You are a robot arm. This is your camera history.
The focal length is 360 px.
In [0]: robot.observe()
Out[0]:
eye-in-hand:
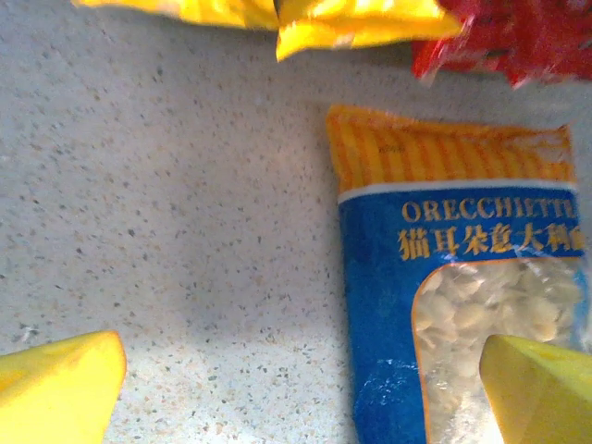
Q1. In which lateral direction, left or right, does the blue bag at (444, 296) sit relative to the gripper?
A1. right

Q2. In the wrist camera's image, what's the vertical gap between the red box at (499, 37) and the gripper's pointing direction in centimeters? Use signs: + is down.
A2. -7.4

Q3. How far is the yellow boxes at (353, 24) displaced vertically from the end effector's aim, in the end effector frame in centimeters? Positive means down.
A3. -7.9

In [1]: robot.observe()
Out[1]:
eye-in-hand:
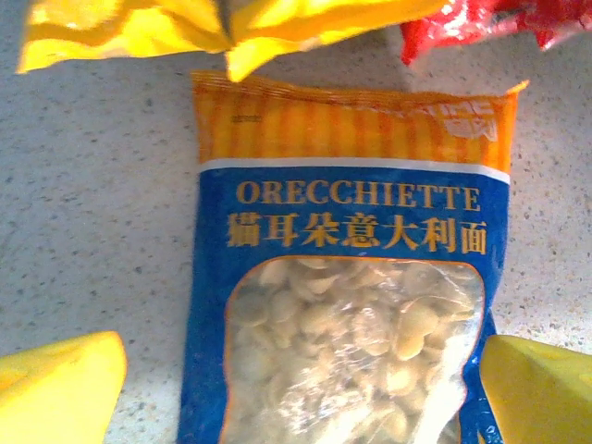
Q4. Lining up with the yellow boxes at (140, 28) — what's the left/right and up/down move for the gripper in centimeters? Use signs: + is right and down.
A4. -6.6, -7.7

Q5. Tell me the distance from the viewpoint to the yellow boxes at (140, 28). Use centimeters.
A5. 14.3

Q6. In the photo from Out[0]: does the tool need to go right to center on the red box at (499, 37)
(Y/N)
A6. Y.

